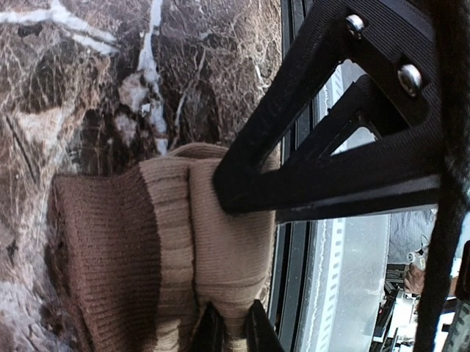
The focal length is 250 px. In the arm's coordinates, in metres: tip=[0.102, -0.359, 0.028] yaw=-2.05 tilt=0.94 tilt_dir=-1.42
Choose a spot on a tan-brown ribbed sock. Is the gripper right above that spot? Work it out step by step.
Tan-brown ribbed sock: pixel (132, 249)
Spot straight below the gripper: (207, 299)
Offset right in the picture ≈ -0.037 m
Offset up in the picture ≈ 0.029 m
Picture right, in the arm's axes = (cos(yaw), sin(yaw)) = (cos(-2.05), sin(-2.05)) = (-0.461, -0.887)
Picture up, in the arm's axes = (-sin(yaw), cos(yaw)) = (0.887, -0.461)
Move = offset right × picture right + offset up × picture up = -0.037 × (-0.461, -0.887) + 0.029 × (0.887, -0.461) = (0.043, 0.019) m
Goal = tip + move = (0.102, -0.359) + (0.043, 0.019) = (0.145, -0.340) m
Distance to move = √(0.043² + 0.019²) = 0.047 m
Lined up (within 0.02 m)? 0.047 ≥ 0.02, so no
